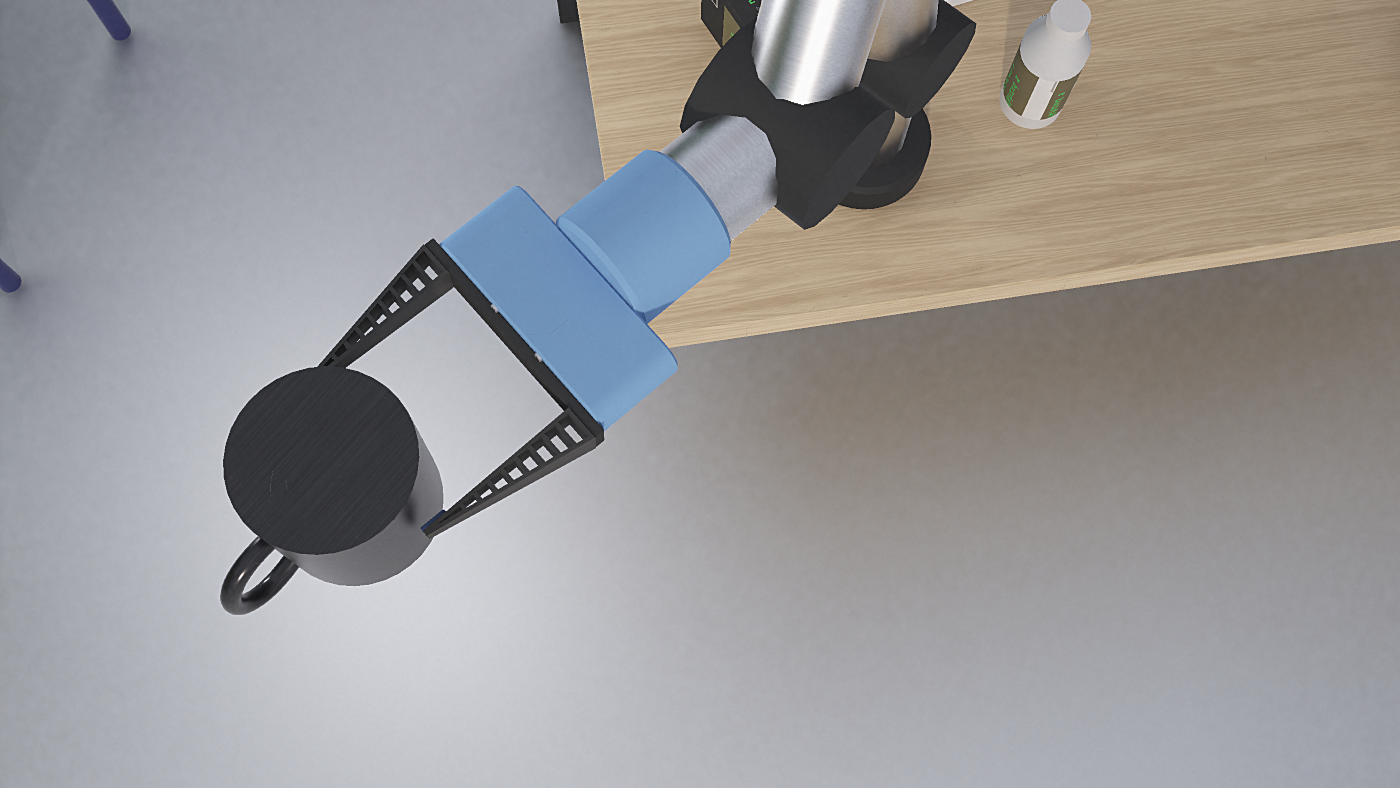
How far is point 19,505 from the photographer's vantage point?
1.80 metres

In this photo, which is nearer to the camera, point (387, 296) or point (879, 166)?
point (387, 296)

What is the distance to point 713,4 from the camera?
1.16 m

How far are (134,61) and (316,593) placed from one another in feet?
2.57

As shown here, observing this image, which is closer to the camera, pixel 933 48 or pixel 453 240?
pixel 453 240

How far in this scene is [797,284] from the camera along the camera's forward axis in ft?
3.75

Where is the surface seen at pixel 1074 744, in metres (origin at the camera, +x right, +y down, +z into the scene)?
(0.440, 0.412, 1.732)

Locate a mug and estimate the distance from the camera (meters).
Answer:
(327, 483), 0.673 meters

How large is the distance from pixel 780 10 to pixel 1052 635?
47.65 inches

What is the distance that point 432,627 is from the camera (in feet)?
5.78

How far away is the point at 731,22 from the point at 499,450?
32.22 inches

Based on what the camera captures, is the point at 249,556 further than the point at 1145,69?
No

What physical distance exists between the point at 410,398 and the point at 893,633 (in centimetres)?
66.4

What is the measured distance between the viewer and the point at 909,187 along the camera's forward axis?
115.2 cm

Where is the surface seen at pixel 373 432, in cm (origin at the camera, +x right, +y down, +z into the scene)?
(-15.1, 1.8, 68.0)

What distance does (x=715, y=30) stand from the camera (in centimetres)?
119.3

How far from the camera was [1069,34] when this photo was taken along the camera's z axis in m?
1.07

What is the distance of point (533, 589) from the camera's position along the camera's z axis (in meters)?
1.78
